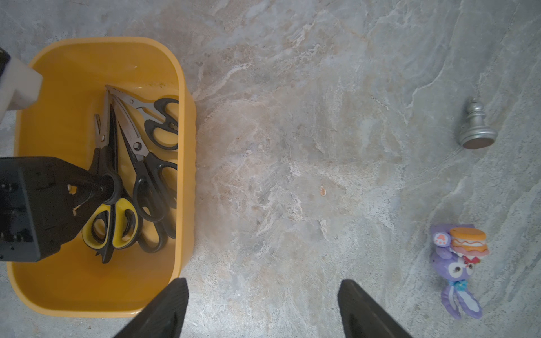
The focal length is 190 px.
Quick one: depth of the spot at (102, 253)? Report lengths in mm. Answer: 222 mm
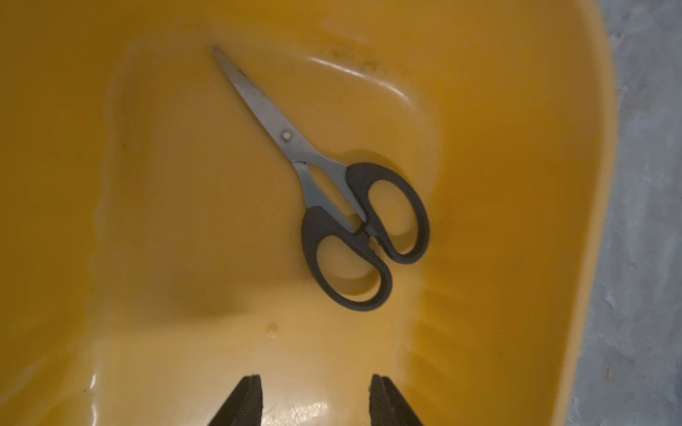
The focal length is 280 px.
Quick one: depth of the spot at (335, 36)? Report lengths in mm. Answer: 109 mm
